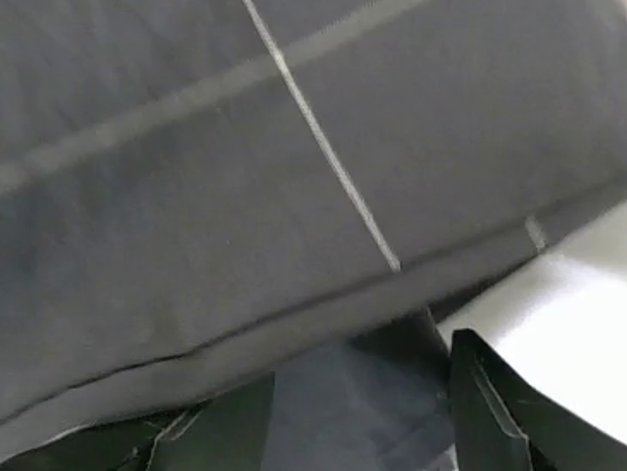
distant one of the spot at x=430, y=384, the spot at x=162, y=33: the spot at x=430, y=384
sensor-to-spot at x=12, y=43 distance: 0.16 m
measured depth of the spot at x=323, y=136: 0.14 m
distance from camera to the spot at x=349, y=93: 0.14 m
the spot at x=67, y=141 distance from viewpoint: 0.16 m
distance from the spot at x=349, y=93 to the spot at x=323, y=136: 0.01 m
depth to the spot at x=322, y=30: 0.14 m
